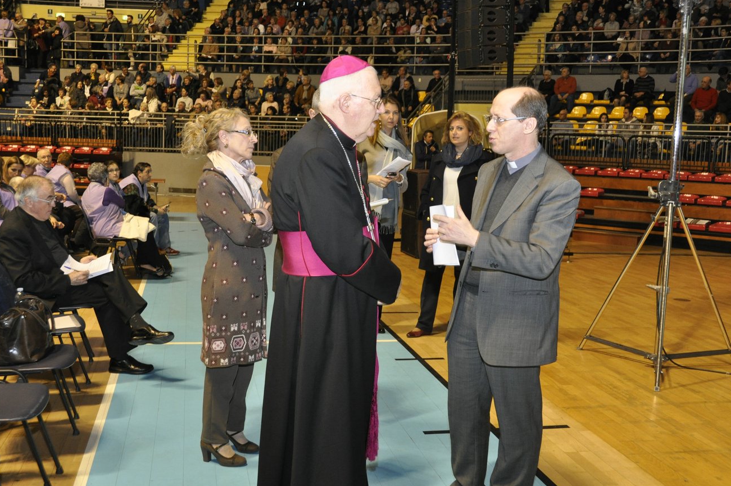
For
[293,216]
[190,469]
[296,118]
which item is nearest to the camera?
[293,216]

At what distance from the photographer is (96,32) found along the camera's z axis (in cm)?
1872

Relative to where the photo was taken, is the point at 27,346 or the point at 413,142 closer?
the point at 27,346

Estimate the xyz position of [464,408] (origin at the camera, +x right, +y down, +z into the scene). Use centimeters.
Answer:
(41, 68, 296)

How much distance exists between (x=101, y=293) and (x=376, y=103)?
9.28ft

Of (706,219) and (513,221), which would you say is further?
(706,219)

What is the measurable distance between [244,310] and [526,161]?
1431 millimetres

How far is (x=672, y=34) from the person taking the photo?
15173mm

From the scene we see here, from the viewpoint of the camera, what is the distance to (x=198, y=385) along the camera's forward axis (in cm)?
459

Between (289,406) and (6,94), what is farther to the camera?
(6,94)

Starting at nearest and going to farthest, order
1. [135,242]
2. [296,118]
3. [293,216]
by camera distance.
[293,216] < [135,242] < [296,118]

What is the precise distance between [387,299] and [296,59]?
670 inches

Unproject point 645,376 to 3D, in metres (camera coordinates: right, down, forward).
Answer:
(1.95, 0.92, 4.99)

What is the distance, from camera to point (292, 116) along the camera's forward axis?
52.1 feet

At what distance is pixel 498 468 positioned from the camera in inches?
114

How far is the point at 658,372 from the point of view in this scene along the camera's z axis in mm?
4715

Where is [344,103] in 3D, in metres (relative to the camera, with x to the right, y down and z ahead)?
(-0.07, -0.48, 2.50)

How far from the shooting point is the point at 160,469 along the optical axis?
3.36m

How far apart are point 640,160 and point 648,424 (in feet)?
31.2

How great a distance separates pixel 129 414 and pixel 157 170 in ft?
41.6

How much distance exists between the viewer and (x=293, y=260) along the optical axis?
254cm

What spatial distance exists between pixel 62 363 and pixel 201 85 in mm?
14453

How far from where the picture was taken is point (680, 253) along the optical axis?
10.6m
